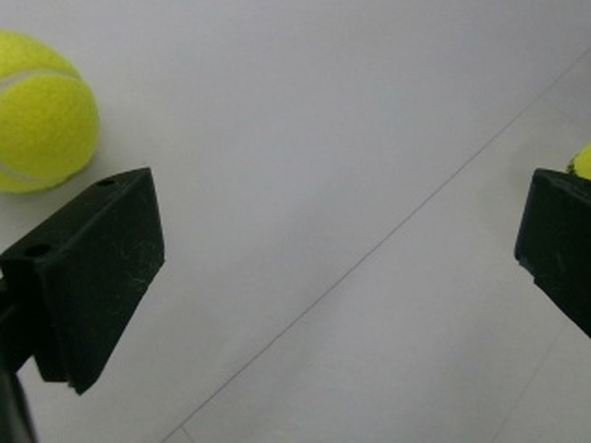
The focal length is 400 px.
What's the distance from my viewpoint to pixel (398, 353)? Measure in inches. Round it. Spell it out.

seven inches

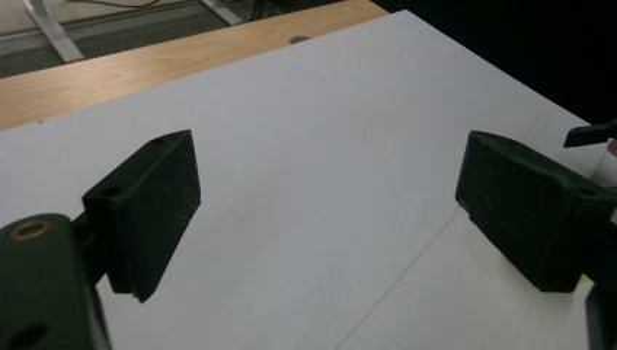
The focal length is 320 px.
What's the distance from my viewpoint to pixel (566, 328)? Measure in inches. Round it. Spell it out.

ten inches

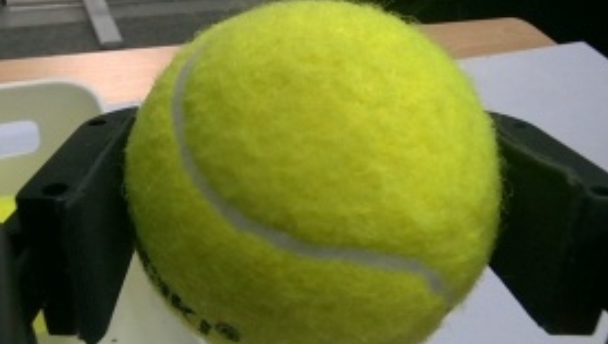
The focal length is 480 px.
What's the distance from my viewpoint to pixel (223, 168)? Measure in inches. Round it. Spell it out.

three inches

